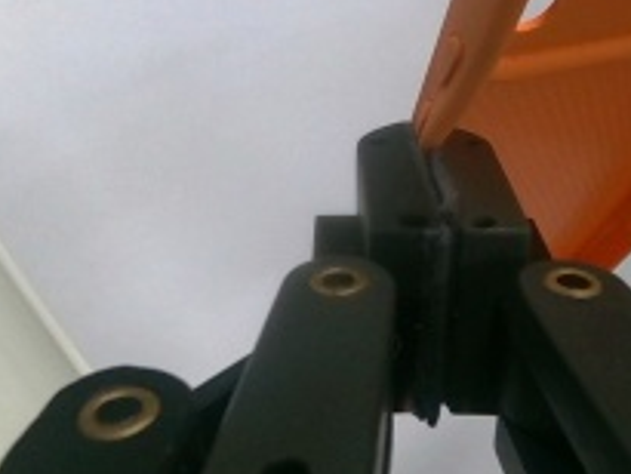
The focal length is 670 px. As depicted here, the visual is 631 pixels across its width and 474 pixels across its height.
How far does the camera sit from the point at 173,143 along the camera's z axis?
330 millimetres

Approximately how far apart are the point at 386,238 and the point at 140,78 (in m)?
0.284

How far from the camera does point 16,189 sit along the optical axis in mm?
296

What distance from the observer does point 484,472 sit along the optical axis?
28.9 centimetres

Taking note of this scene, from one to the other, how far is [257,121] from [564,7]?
256mm

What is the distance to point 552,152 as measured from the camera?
14.9 cm

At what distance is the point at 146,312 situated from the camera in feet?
0.933

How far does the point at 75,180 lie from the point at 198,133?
0.208ft

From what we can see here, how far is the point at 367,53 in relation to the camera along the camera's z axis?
0.401m

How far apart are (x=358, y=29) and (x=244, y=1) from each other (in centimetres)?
7.0

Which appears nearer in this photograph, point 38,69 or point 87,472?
point 87,472

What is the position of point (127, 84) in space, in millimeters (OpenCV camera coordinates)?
(-92, -75, 340)

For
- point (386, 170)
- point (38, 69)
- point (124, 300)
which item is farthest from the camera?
point (38, 69)

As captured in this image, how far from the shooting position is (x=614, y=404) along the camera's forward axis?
0.058 m

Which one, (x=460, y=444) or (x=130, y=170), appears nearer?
(x=460, y=444)

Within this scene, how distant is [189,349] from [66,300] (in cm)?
5.3

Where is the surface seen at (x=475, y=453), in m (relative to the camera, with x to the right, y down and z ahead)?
(0.072, 0.097, 0.292)

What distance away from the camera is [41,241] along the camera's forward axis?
0.941 feet

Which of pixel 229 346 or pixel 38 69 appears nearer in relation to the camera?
pixel 229 346

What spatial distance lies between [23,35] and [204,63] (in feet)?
0.285

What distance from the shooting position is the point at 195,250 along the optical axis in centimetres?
30.5

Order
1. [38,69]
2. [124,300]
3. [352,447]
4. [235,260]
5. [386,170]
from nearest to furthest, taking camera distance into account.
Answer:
[352,447] → [386,170] → [124,300] → [235,260] → [38,69]

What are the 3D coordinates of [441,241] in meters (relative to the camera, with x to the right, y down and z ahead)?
(0.017, 0.001, 0.088)
